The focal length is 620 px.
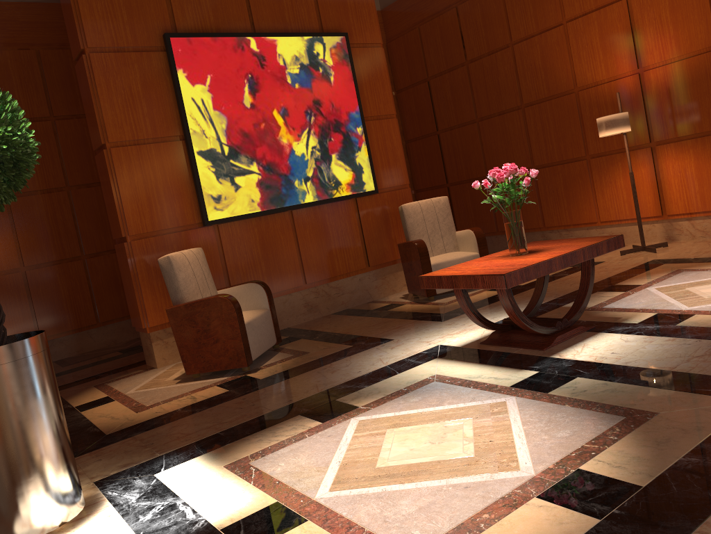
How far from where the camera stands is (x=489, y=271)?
139 inches

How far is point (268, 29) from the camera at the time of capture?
240 inches

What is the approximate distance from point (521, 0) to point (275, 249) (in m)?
4.46

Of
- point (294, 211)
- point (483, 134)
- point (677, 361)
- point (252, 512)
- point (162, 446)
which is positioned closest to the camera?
point (252, 512)

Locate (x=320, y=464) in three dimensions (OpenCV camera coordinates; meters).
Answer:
(-0.15, 0.95, 2.64)

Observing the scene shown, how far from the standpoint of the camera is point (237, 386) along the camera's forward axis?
13.8ft

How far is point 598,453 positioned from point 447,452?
0.58 m

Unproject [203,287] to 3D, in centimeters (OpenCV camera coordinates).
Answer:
(-122, 36, 494)

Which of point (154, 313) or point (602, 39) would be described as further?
point (602, 39)

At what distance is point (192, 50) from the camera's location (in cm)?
557

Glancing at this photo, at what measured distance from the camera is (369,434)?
2863mm

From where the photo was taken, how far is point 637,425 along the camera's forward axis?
2.41 meters

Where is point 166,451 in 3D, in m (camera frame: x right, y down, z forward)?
(-0.98, 1.08, 3.18)

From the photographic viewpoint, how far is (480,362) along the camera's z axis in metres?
3.65

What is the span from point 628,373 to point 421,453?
3.82 feet

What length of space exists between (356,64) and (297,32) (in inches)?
29.6

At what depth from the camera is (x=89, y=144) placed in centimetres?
716

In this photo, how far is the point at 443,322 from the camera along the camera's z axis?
4.93 metres

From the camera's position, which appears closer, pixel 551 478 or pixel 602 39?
pixel 551 478

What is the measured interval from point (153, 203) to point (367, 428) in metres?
3.25

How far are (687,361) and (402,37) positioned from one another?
750cm

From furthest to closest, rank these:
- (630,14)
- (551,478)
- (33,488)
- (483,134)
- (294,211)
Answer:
(483,134) > (630,14) > (294,211) > (33,488) > (551,478)

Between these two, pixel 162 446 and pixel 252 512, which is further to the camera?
pixel 162 446
